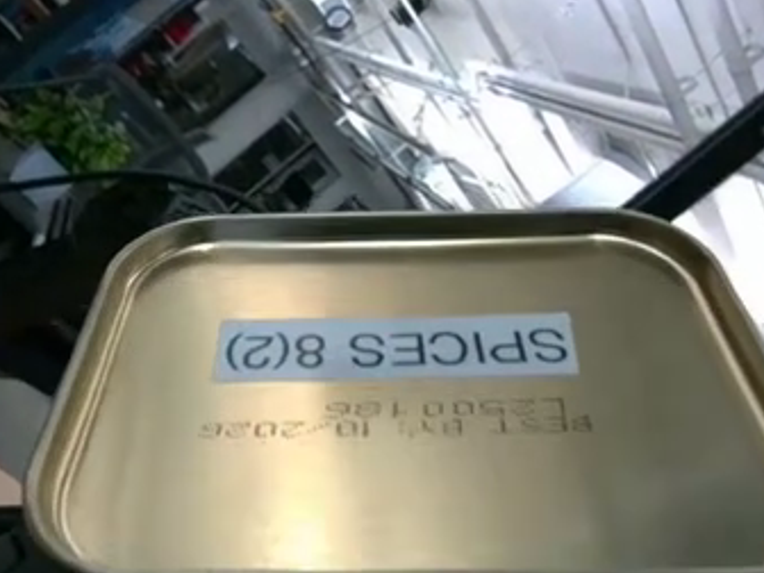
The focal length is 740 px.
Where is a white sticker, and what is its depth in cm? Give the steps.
Pixel: (485, 344)
Edges: (216, 353), (573, 343)
Size in the image = √((573 - 216)² + (353 - 343)²) = 357 px
Actual size ≈ 3.7 cm
Depth = focal length × actual size / size in the image = 740 × 3.7 / 357 = 7.7 cm
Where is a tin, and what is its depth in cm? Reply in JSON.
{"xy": [433, 492], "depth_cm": 6.8}
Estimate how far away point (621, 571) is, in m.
0.062
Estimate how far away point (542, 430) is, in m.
0.071
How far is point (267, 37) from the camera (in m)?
5.253
